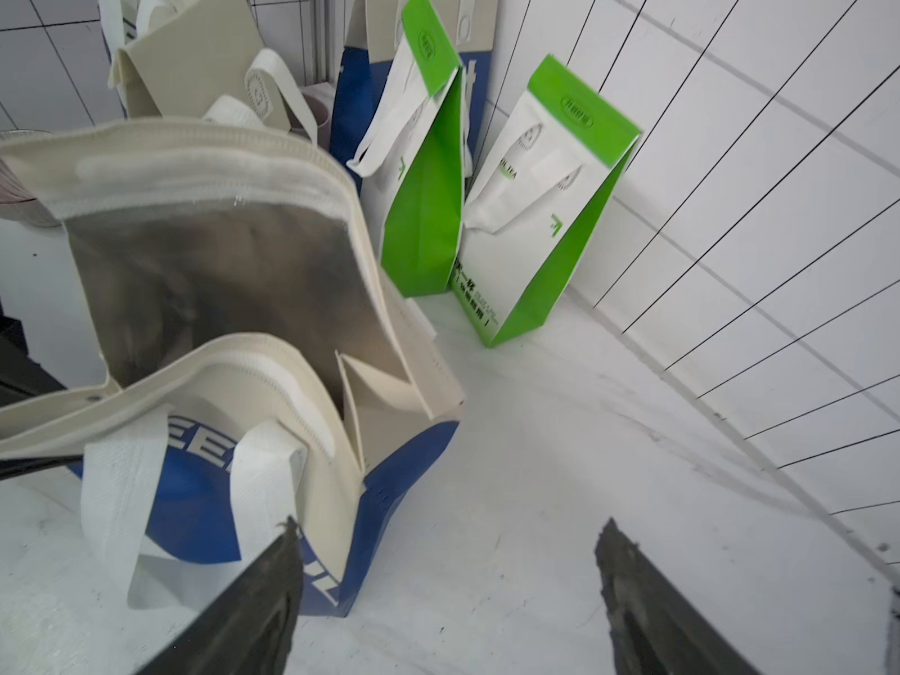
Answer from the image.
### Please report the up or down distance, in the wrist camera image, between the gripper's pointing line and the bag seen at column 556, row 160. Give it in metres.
Should be 0.070 m up.

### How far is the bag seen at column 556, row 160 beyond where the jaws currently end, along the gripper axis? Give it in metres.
About 0.300 m, forward only.

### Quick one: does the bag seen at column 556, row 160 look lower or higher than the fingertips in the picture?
The bag seen at column 556, row 160 is higher in the picture.

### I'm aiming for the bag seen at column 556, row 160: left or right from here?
Should be right.

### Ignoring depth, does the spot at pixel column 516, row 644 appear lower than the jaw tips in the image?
Yes.

